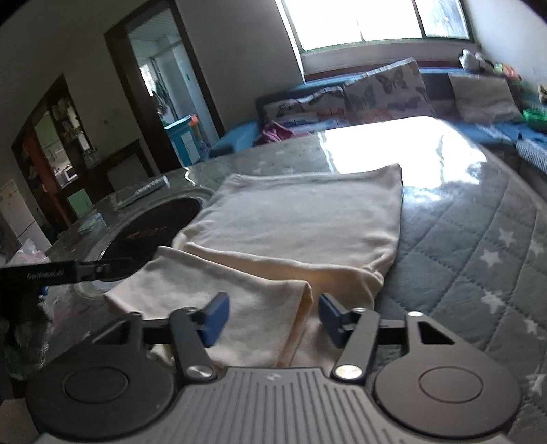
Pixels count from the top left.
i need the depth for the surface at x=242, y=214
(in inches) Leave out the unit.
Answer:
13.4
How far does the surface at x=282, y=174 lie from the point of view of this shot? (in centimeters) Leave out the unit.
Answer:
43.0
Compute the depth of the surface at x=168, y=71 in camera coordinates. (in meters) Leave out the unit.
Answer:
3.370
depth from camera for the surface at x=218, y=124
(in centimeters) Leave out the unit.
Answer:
206.0
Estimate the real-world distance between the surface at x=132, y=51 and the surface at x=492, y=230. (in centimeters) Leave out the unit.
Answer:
303.2
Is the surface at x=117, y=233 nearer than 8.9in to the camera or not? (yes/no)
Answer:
No.
